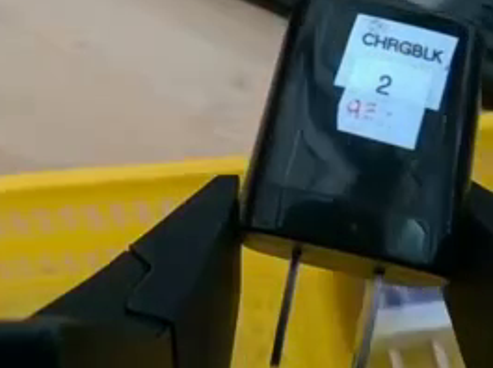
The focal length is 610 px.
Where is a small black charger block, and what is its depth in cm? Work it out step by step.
Pixel: (358, 177)
Edge pixels: (251, 160), (453, 216)
Apparent size = sqrt((453 - 251)^2 + (216 - 160)^2) = 210 px
Real size: about 3.0 cm
Distance from the camera = focal length * real size / apparent size = 610 * 3.0 / 210 = 8.7 cm
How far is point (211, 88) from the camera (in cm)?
24.2
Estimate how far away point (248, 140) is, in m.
0.229
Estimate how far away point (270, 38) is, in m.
0.256
